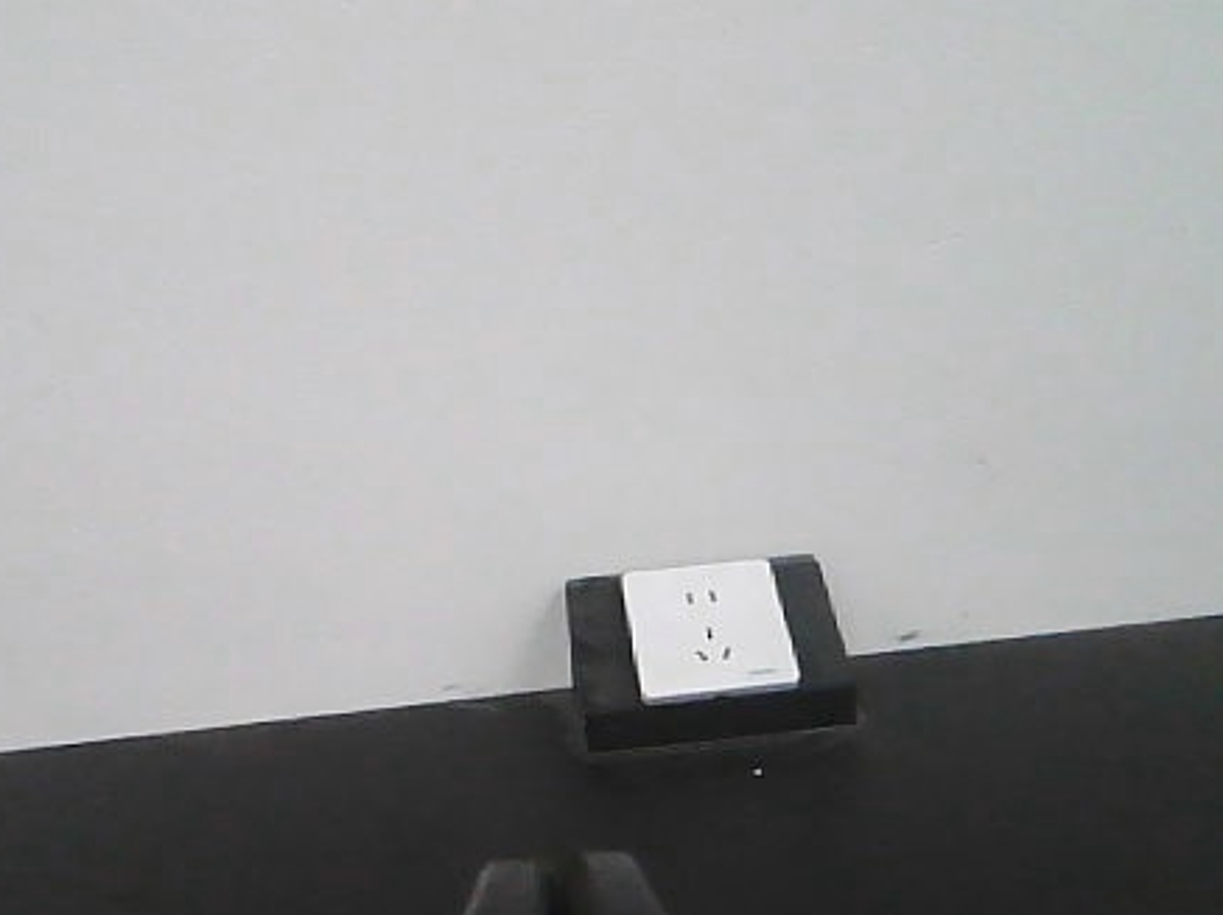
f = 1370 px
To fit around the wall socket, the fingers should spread 0.088 m.
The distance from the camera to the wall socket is 0.766 m.
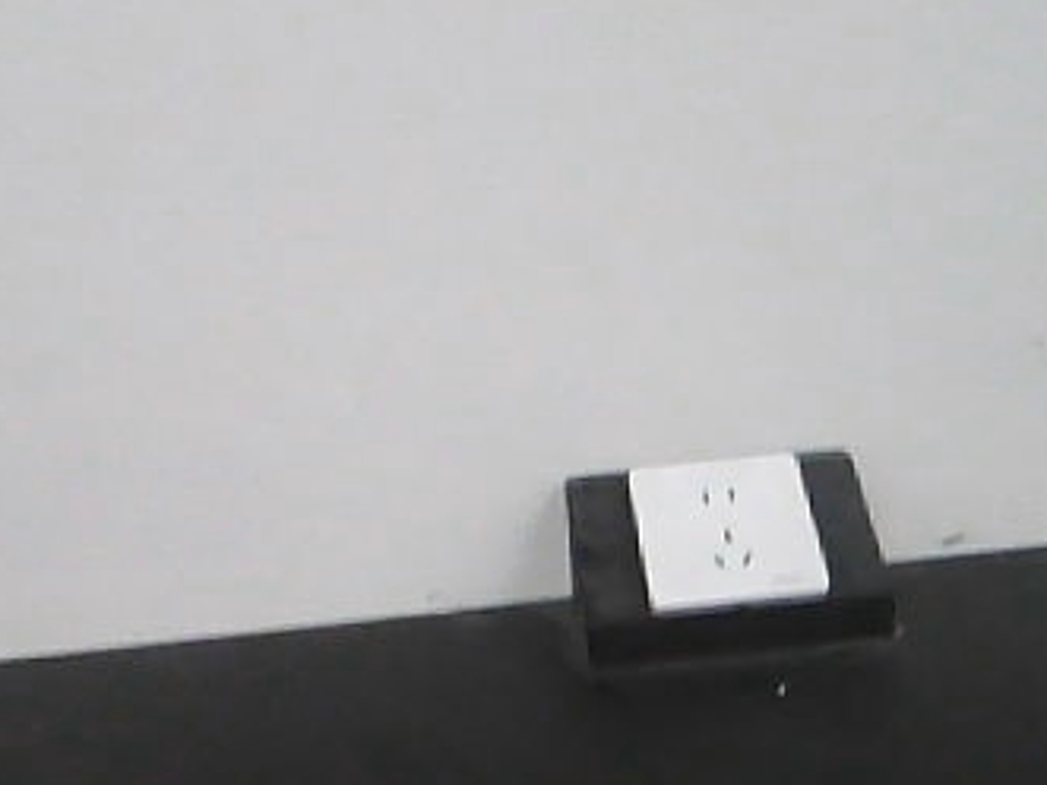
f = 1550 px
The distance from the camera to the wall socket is 0.764 m.
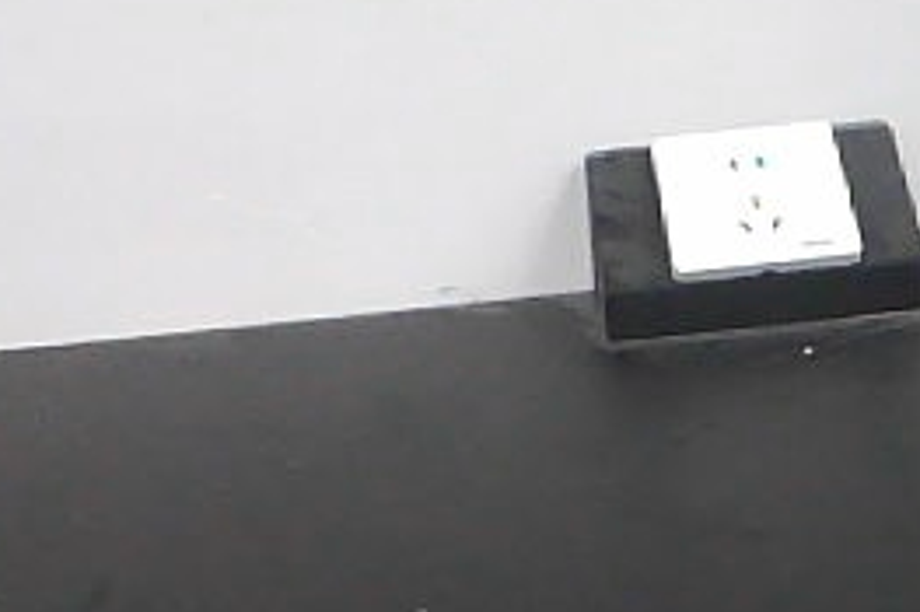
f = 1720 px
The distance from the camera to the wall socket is 0.801 m.
